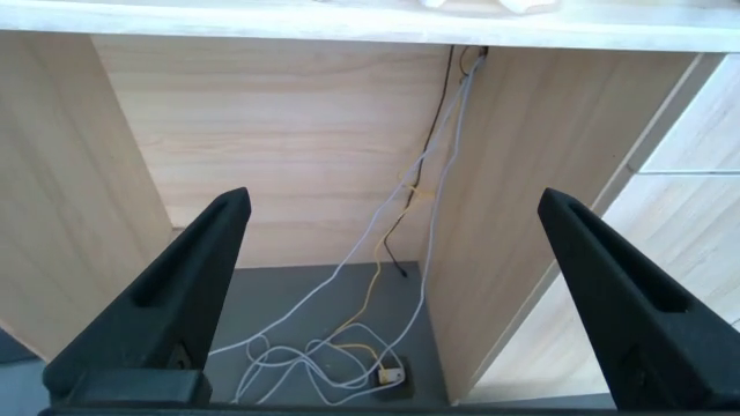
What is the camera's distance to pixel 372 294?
1.19 m

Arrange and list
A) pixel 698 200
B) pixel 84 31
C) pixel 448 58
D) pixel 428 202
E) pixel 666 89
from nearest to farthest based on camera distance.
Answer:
pixel 84 31 → pixel 666 89 → pixel 698 200 → pixel 448 58 → pixel 428 202

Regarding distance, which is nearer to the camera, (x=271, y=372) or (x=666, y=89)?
(x=666, y=89)

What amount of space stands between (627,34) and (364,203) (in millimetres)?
829

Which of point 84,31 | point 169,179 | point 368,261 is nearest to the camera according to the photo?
point 84,31

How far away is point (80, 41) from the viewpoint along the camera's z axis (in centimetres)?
69.0

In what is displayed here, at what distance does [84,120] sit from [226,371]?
68.1 centimetres

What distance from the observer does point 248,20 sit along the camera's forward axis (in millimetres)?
252

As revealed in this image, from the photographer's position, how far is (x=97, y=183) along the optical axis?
0.72 m

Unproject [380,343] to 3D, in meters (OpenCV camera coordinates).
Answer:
(0.027, 0.354, 1.100)

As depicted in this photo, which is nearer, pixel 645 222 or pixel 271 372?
pixel 645 222

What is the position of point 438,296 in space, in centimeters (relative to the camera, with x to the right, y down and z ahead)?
(18.6, 21.7, 108.2)

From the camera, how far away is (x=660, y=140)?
38.2 cm

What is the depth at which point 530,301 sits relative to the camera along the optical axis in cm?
62.5

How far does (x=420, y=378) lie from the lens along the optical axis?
3.475 ft

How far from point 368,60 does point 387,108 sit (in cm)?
11.8

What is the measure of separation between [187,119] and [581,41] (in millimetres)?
789

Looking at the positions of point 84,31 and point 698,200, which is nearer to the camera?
point 84,31

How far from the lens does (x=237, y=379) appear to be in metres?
1.02

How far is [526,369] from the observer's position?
2.652 feet

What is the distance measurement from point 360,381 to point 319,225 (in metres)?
0.44

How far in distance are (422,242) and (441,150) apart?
348 millimetres

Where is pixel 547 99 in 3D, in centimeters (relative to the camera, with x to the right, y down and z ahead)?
(25.5, -17.1, 56.6)
